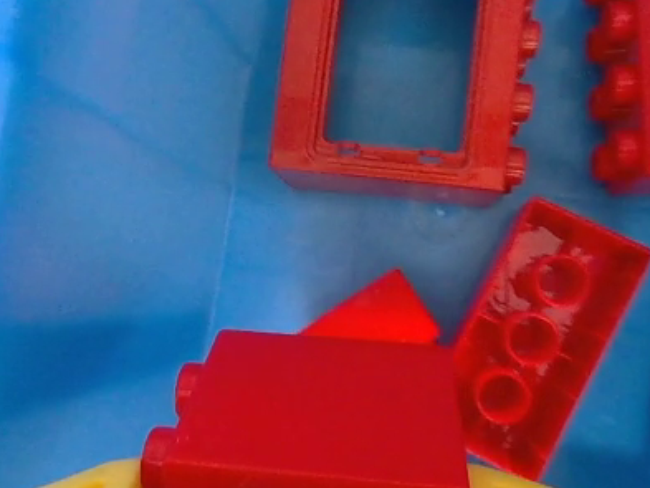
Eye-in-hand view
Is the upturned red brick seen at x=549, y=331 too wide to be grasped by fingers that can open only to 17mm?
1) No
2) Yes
2) Yes
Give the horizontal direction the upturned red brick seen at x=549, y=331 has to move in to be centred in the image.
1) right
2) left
2) left
